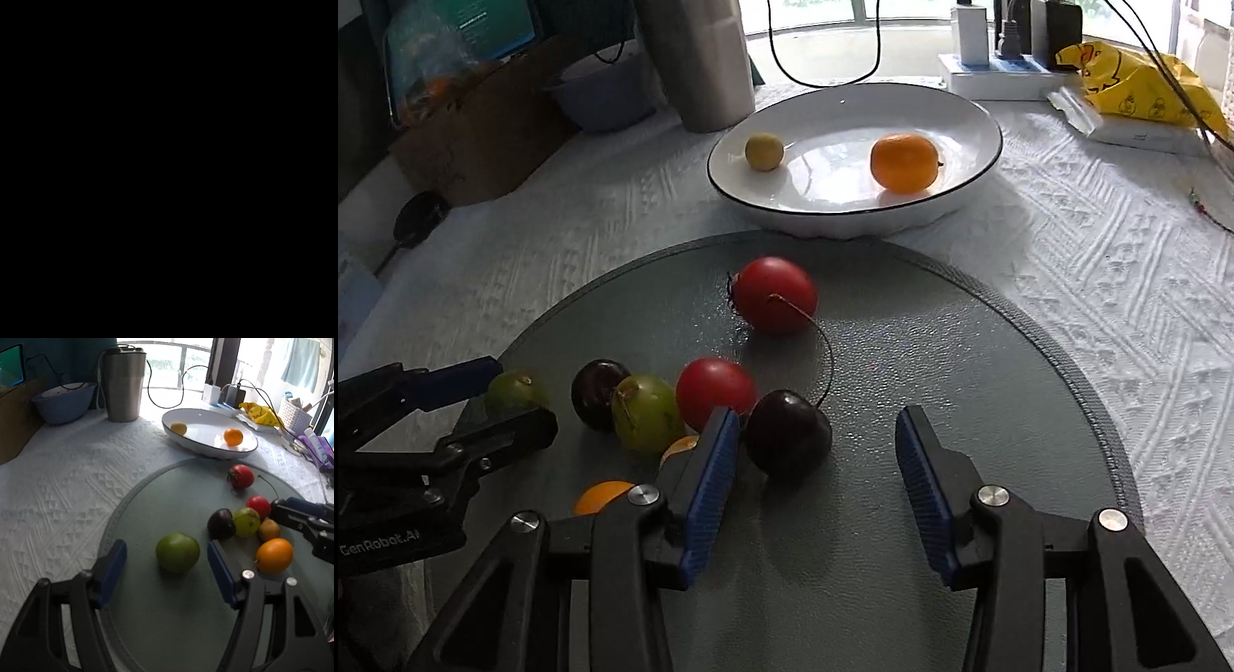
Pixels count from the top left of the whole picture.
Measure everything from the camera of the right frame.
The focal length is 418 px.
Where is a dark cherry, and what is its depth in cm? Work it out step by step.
Location: (789, 434)
Opposite edges: (754, 407), (819, 466)
Span in the image = √((819 − 754)² + (466 − 407)²) = 88 px
Real span ≈ 2.6 cm
Depth = focal length × real span ÷ span in the image = 418 × 2.6 ÷ 88 = 12.3 cm
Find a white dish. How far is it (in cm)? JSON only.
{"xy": [957, 189], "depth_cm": 17.7}
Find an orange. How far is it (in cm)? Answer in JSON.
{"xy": [906, 162], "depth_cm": 20.2}
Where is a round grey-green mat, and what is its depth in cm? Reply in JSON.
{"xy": [957, 406], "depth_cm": 13.8}
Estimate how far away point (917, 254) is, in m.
0.19
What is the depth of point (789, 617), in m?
0.10
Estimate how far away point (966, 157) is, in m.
0.23
